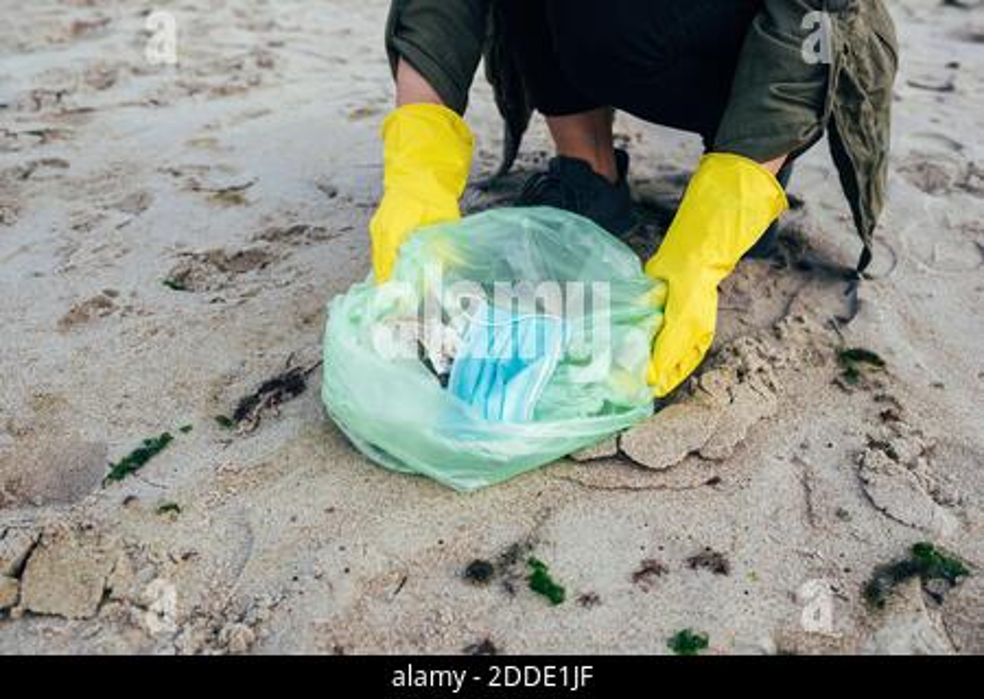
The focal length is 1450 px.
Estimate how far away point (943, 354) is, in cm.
166.7
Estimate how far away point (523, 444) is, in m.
1.421
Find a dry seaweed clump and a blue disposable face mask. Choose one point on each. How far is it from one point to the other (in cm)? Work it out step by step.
Dry seaweed clump: at (912, 569), depth ≈ 137.0 cm
Blue disposable face mask: at (506, 363), depth ≈ 146.1 cm
Difference across the image ≈ 43.1 cm
Depth difference = 146.1 - 137.0 = 9.1 cm
Distance = √(difference across the image² + depth difference²) = √(43.1² + 9.1²) = 44.1 cm
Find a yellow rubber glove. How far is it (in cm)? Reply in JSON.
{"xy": [707, 256], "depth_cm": 152.7}
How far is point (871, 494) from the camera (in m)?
1.452
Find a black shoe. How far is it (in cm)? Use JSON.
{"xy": [584, 193], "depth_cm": 184.6}
